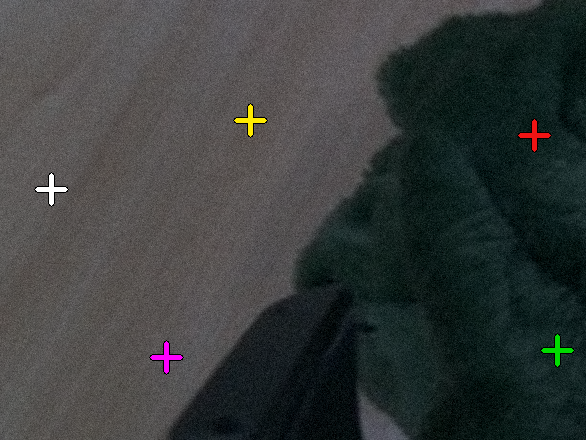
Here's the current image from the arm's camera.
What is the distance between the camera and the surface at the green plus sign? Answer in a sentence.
Seen from the camera, the surface at the green plus sign lies at a depth of 91 millimeters.

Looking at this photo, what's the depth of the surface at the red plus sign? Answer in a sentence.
Along the camera's viewing axis, the surface at the red plus sign is 86 millimeters out.

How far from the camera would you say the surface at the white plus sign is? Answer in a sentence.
From the viewpoint of this photo, the surface at the white plus sign is 229 millimeters away.

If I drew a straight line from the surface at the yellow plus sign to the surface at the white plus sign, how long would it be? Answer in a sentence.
In the real scene, the surface at the yellow plus sign and the surface at the white plus sign are separated by 53 millimeters, point to point.

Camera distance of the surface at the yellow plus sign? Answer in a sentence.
The distance between the lens and the surface at the yellow plus sign is 217 millimeters.

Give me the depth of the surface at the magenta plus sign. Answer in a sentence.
The range from the camera to the surface at the magenta plus sign is 205 millimeters.

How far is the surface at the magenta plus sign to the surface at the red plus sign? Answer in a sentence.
The actual distance between the surface at the magenta plus sign and the surface at the red plus sign is close to 138 millimeters.

